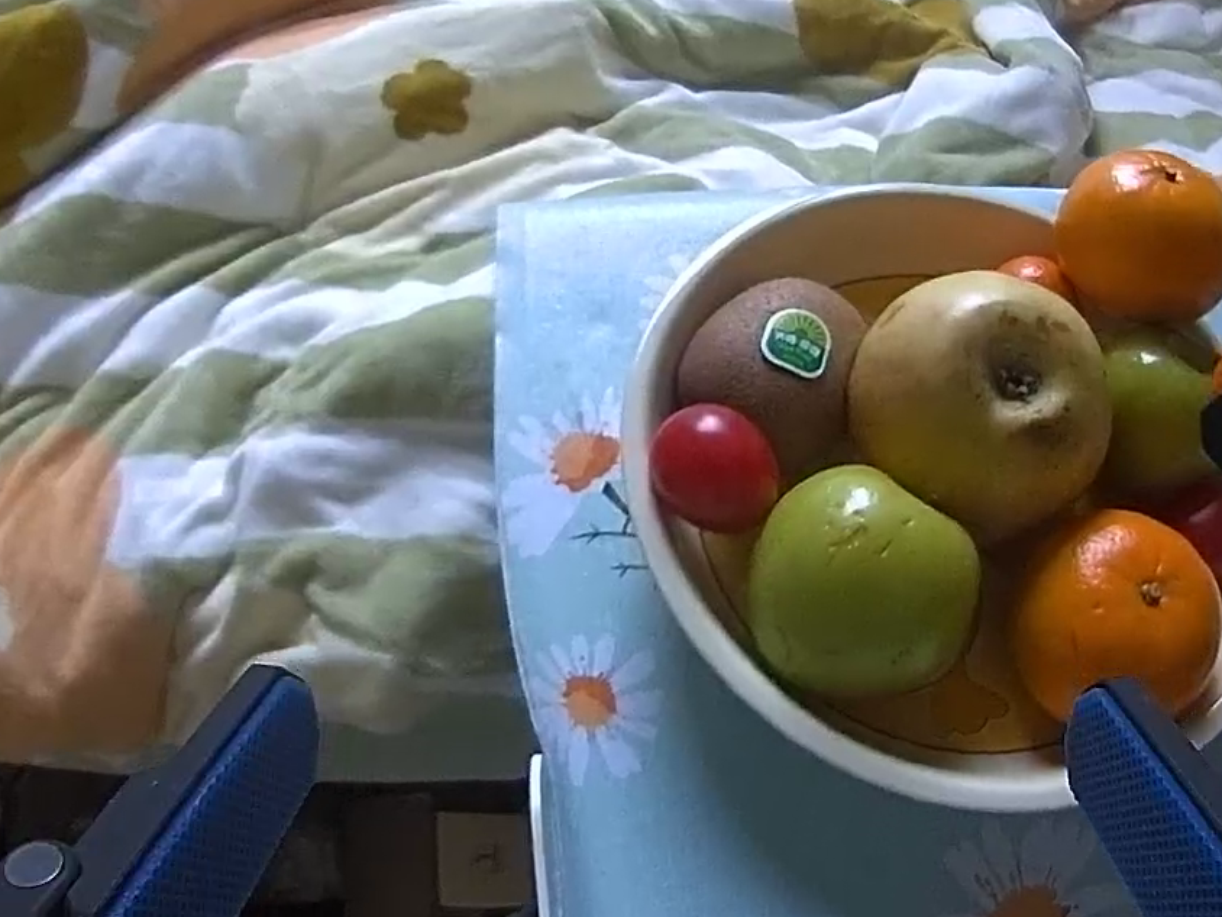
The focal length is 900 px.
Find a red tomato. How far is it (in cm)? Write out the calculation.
Position in the image: (714, 472)
Edges: (687, 522), (741, 415)
Size in the image = √((741 - 687)² + (522 - 415)²) = 120 px
Real size ≈ 2.9 cm
Depth = focal length × real size / size in the image = 900 × 2.9 / 120 = 21.8 cm
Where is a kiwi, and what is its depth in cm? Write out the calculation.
Position in the image: (778, 375)
Edges: (715, 313), (845, 414)
Size in the image = √((845 - 715)² + (414 - 313)²) = 165 px
Real size ≈ 4.5 cm
Depth = focal length × real size / size in the image = 900 × 4.5 / 165 = 24.5 cm
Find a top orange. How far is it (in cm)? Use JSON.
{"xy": [1148, 244], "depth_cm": 22.5}
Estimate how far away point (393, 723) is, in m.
0.409
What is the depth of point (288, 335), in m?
0.504
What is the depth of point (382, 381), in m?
0.448
